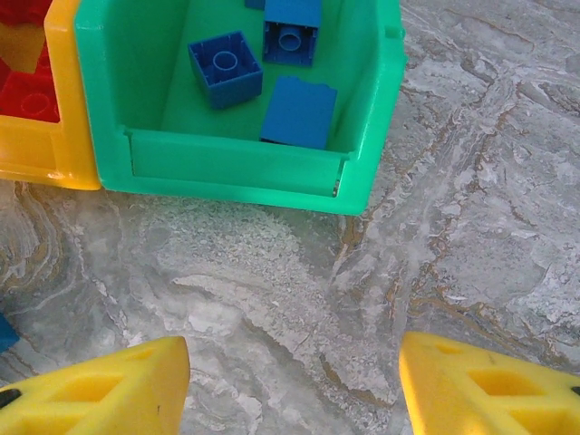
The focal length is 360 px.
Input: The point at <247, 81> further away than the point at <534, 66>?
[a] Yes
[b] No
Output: [b]
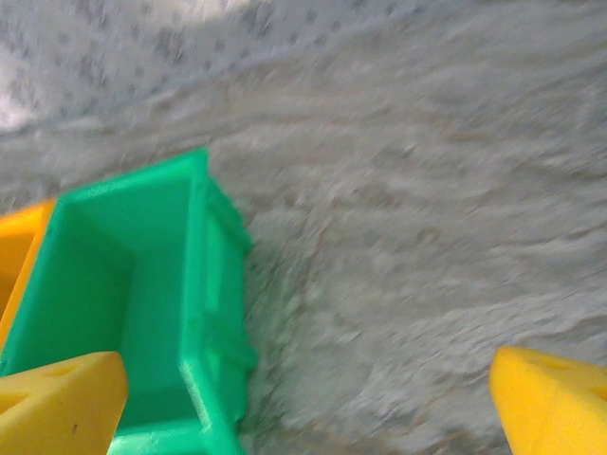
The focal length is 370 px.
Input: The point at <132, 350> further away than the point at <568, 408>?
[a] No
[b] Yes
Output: [b]
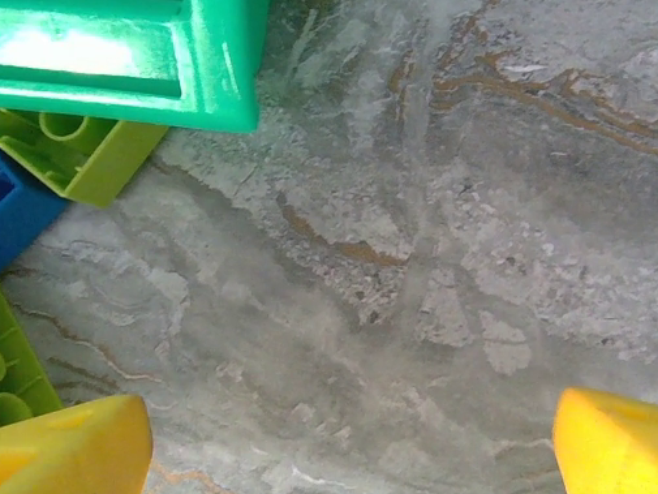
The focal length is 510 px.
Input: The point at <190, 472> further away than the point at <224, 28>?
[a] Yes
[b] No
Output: [a]
